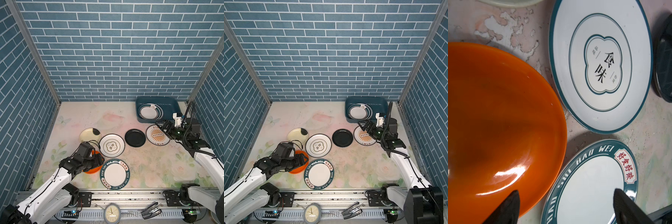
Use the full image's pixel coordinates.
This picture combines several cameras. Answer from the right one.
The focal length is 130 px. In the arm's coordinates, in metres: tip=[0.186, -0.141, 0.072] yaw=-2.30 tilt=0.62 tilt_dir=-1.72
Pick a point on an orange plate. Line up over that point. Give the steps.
Orange plate: pixel (469, 116)
Where the gripper would land: (541, 166)
Error right in the picture ≈ -0.058 m
Error up in the picture ≈ 0.054 m
Picture right, in the arm's axes = (cos(yaw), sin(yaw)) = (cos(-2.30), sin(-2.30)) = (-0.666, -0.746)
Picture up, in the arm's axes = (-sin(yaw), cos(yaw)) = (0.746, -0.666)
Move = error right × picture right + error up × picture up = -0.058 × (-0.666, -0.746) + 0.054 × (0.746, -0.666) = (0.079, 0.007) m
Target = tip + move = (0.186, -0.141) + (0.079, 0.007) = (0.265, -0.134) m
Distance to move = √(0.079² + 0.007²) = 0.079 m
Lined up before moving (within 0.02 m)? 0.079 ≥ 0.02, so no
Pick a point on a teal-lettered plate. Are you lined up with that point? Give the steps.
Teal-lettered plate: pixel (585, 184)
Where the gripper would land: (541, 166)
Error right in the picture ≈ 0.068 m
Error up in the picture ≈ -0.045 m
Picture right, in the arm's axes = (cos(yaw), sin(yaw)) = (cos(-2.30), sin(-2.30)) = (-0.666, -0.746)
Picture up, in the arm's axes = (-sin(yaw), cos(yaw)) = (0.746, -0.666)
Move = error right × picture right + error up × picture up = 0.068 × (-0.666, -0.746) + (-0.045) × (0.746, -0.666) = (-0.079, -0.021) m
Target = tip + move = (0.186, -0.141) + (-0.079, -0.021) = (0.107, -0.162) m
Distance to move = √((-0.079)² + (-0.021)²) = 0.082 m
Lined up (within 0.02 m)? 0.082 ≥ 0.02, so no
